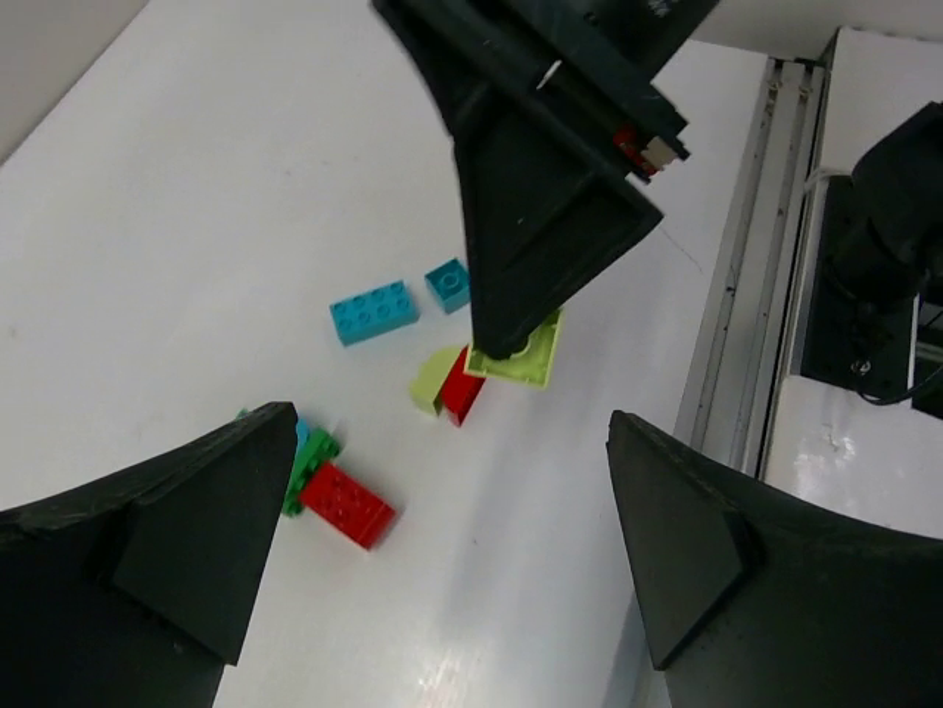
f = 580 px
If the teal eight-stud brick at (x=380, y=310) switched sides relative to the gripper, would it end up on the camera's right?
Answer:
yes
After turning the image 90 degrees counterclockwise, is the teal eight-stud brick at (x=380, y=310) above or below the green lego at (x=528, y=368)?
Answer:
below
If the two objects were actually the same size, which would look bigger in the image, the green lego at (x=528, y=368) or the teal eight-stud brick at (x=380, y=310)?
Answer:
the green lego
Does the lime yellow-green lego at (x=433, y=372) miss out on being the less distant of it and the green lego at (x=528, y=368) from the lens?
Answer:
yes
